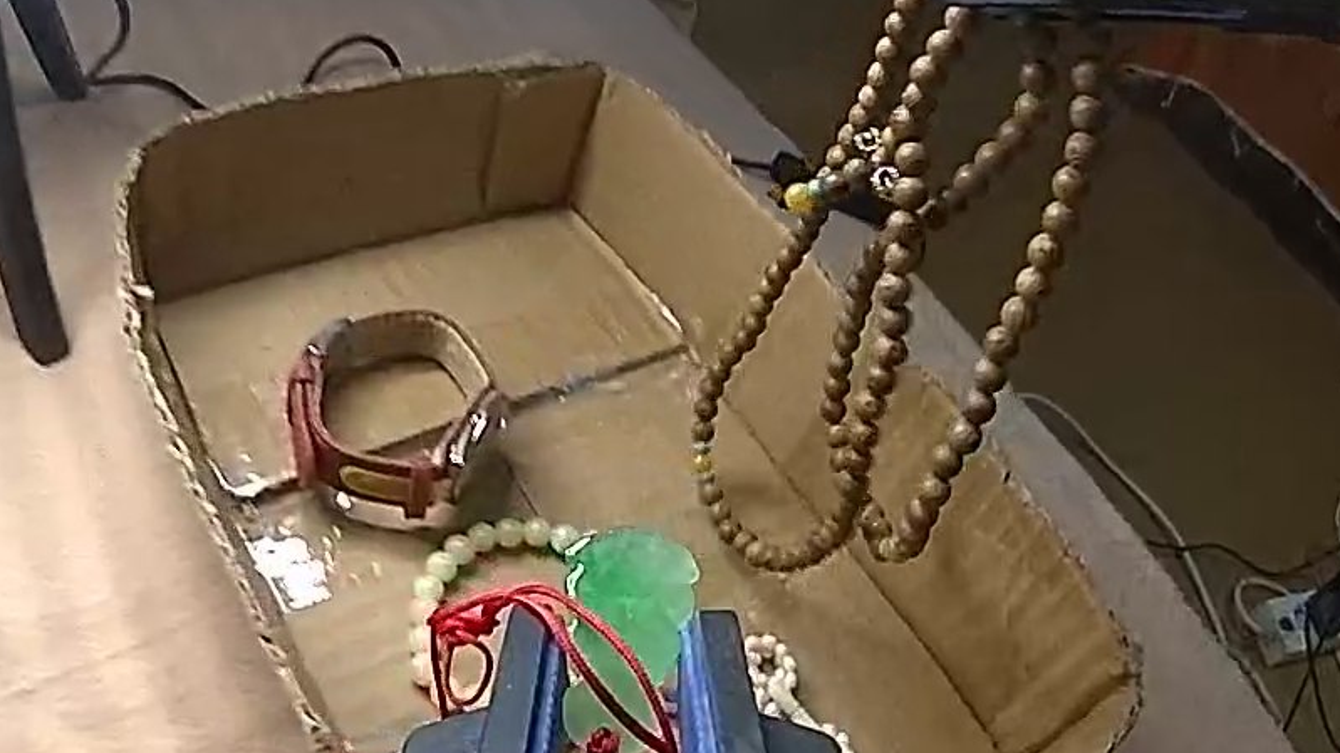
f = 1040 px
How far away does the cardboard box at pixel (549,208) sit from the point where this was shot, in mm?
The camera is 368 millimeters from the cardboard box at pixel (549,208).

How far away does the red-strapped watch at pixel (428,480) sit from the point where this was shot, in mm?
The camera is 257 millimeters from the red-strapped watch at pixel (428,480).

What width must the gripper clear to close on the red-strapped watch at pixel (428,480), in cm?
Close to 5.7 centimeters.

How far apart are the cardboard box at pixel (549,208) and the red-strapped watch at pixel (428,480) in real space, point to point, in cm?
I'd say 14.3 centimeters.

